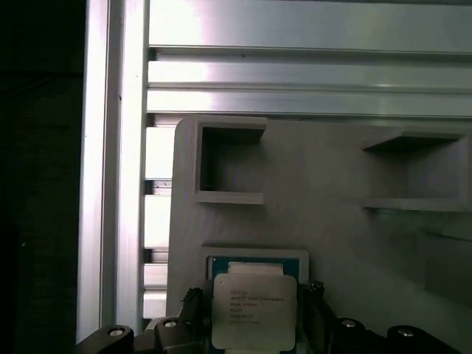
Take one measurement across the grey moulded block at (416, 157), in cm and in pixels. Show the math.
Physical size ≈ 3.6 cm
Edges: (416, 210), (417, 128)
Size in the image = sqrt((417 - 416)^2 + (210 - 128)^2) = 82 px
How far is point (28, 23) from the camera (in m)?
1.01
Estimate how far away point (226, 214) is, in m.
0.17
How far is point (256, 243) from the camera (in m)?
0.17
